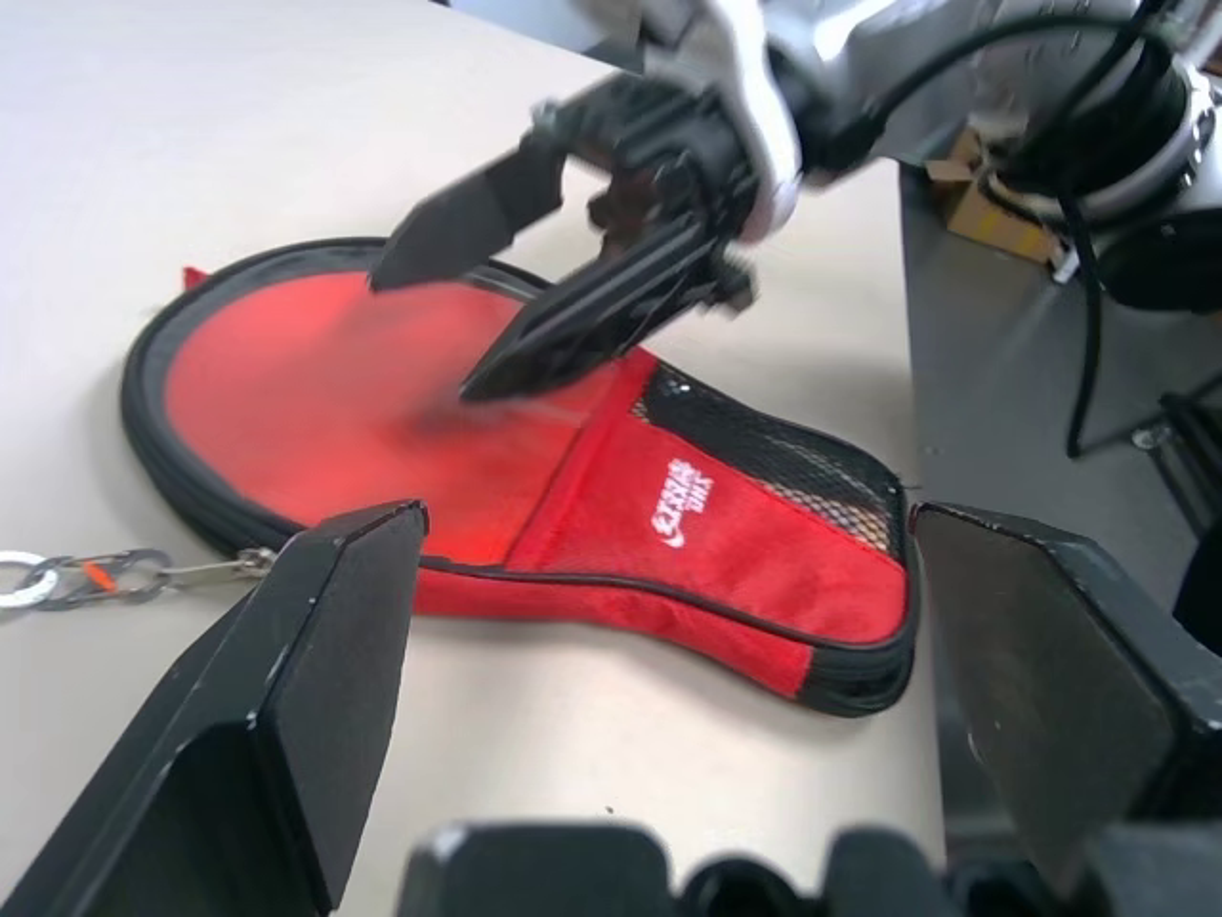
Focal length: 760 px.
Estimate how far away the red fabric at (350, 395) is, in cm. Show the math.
Actual size ≈ 13.4 cm
Edge pixels: (177, 354), (567, 448)
Size in pixels = √((567 - 177)² + (448 - 354)²) = 401 px
Distance = focal length · actual size / size in pixels = 760 · 13.4 / 401 = 25.4 cm
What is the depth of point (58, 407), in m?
0.228
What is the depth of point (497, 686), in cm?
19.8
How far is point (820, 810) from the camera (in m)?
0.196
